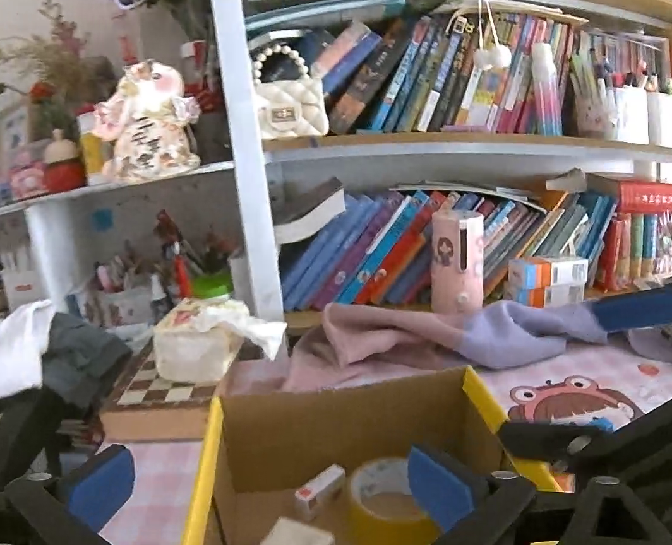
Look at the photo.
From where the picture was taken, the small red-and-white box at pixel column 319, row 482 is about 15 inches away.
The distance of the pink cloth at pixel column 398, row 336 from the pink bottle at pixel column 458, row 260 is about 6 inches.
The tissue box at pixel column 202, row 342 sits 21 inches from the camera.
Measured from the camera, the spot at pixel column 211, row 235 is 35 inches away.
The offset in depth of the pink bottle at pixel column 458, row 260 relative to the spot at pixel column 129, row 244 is -9 inches.
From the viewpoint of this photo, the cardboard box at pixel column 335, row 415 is 16 inches away.
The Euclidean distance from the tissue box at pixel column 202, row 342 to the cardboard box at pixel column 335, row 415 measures 8 inches.
